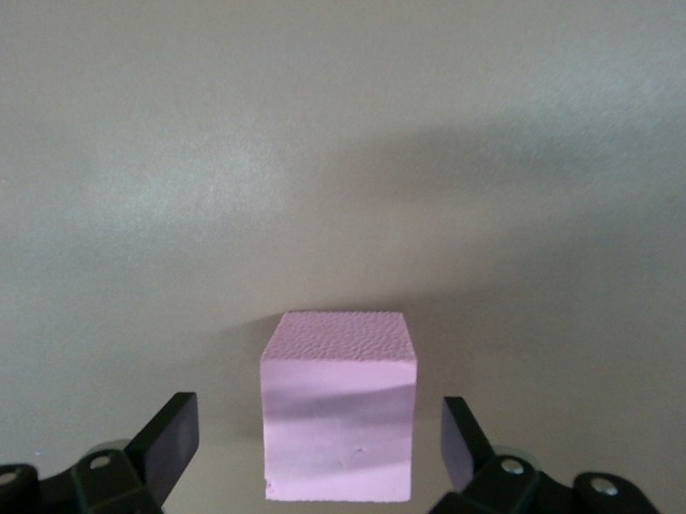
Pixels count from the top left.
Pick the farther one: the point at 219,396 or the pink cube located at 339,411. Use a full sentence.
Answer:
Of the point at 219,396 and the pink cube located at 339,411, the camera is farther from the point at 219,396.
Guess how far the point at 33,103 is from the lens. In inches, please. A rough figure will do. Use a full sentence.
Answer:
Relative to the camera, the point at 33,103 sits at a depth of 8 in.
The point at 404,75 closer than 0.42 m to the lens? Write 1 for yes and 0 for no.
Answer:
1
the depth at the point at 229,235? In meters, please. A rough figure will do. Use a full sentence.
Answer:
The point at 229,235 has a depth from the camera of 0.21 m.
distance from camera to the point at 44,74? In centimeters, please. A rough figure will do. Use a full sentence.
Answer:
The estimated depth of the point at 44,74 from the camera is 20 cm.
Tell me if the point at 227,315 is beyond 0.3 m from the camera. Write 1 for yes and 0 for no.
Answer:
0
